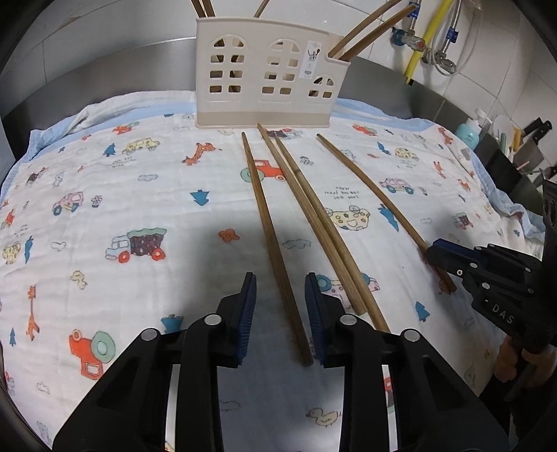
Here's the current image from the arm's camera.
closer: the spot at (357, 345) or the spot at (248, 379): the spot at (357, 345)
pixel of the cream holder: (265, 77)
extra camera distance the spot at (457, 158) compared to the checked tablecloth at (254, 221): no checked tablecloth in this image
depth to the spot at (265, 254): 15 centimeters
